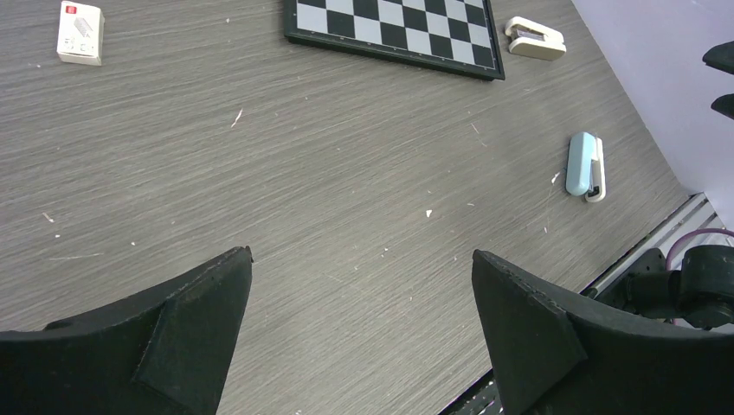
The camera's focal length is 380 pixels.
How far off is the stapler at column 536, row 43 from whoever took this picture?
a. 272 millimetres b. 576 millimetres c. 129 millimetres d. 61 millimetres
b.
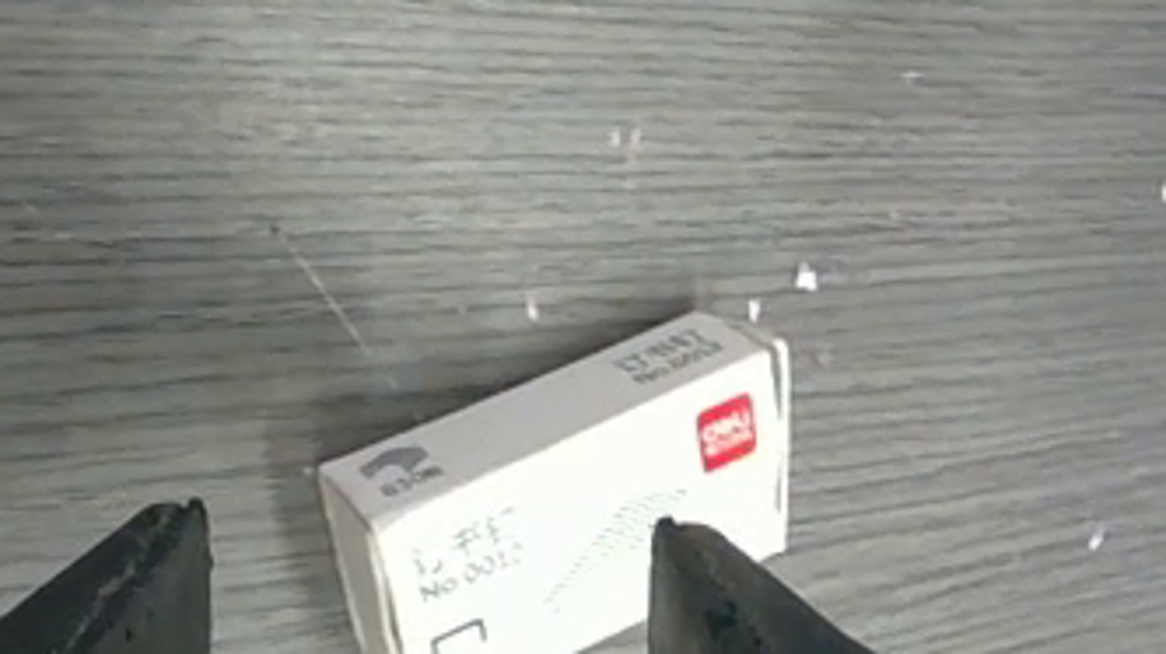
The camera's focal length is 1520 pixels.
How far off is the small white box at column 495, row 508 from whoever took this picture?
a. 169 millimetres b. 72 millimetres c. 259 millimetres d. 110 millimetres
a.
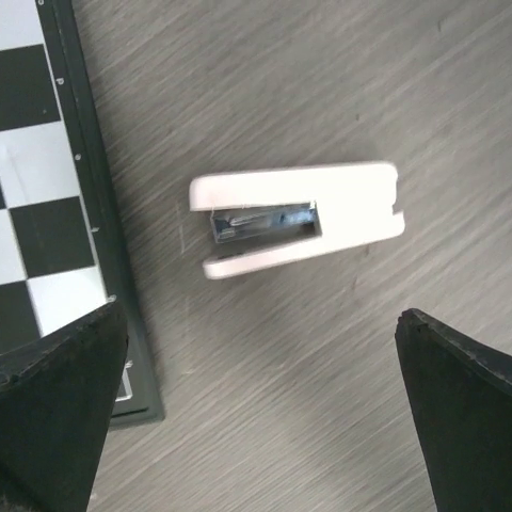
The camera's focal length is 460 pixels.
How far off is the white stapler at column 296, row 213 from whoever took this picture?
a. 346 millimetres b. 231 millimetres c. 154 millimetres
b.
